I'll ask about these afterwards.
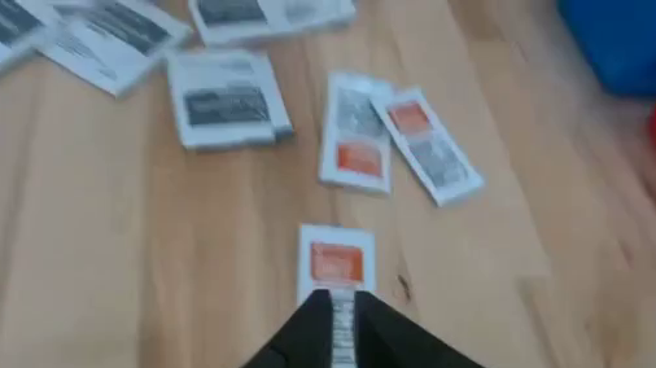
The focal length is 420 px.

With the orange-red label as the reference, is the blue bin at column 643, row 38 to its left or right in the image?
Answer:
right
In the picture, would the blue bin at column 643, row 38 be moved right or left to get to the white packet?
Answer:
left
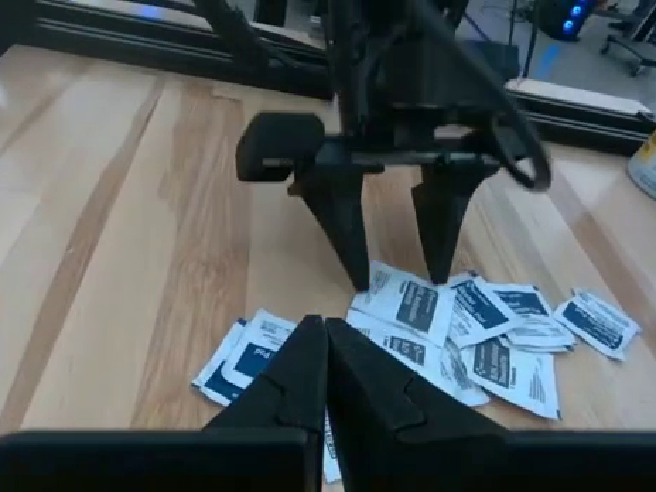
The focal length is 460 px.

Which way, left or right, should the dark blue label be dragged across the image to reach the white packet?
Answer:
left
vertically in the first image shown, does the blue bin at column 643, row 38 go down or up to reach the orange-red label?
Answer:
down
